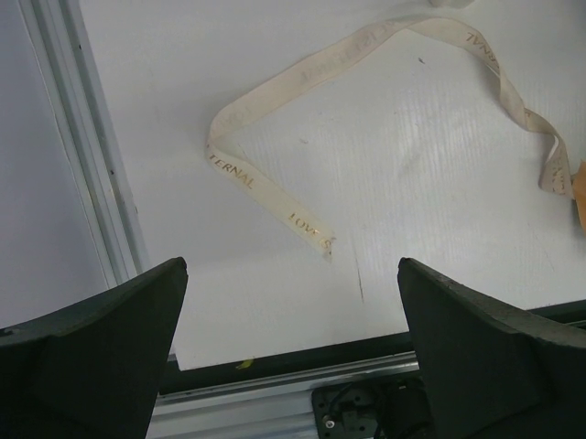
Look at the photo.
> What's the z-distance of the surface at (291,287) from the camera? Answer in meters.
0.379
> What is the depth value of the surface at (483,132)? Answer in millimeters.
357
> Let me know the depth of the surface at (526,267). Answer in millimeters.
392
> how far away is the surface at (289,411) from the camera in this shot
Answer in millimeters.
411
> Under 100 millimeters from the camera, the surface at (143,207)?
no
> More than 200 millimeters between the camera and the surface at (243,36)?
yes
